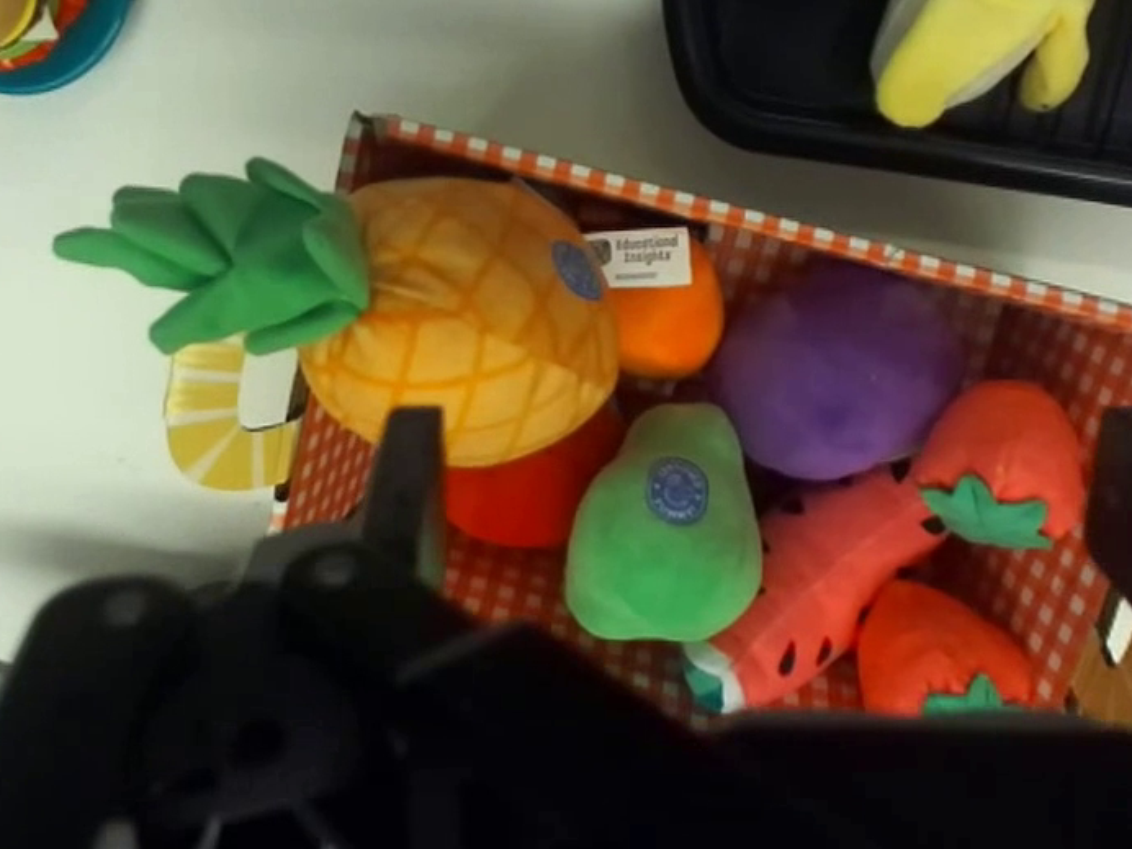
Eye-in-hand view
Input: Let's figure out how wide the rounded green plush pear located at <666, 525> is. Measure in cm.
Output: 5.8 cm
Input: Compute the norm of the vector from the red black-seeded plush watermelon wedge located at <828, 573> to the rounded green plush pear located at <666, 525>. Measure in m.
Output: 0.077 m
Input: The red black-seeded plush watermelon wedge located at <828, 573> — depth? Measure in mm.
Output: 410 mm
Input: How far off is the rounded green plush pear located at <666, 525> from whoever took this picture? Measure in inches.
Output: 14.5 in
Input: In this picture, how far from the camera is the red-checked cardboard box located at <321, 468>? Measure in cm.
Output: 41.4 cm
